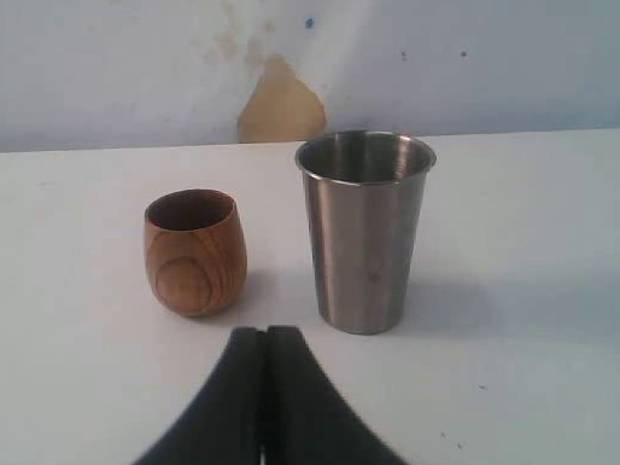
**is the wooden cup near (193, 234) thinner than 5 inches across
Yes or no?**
Yes

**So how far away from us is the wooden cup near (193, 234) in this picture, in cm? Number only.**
37.8

